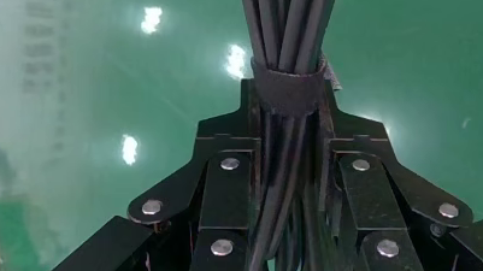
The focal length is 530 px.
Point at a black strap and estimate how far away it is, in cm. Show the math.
Pixel: (289, 93)
Endpoints: (256, 88), (323, 87)
Size in the image = √((323 - 256)² + (88 - 87)²) = 67 px
Actual size ≈ 1.9 cm
Depth = focal length × actual size / size in the image = 530 × 1.9 / 67 = 15.0 cm
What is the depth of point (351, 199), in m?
0.11
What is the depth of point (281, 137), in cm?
14.9
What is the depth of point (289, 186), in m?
0.15
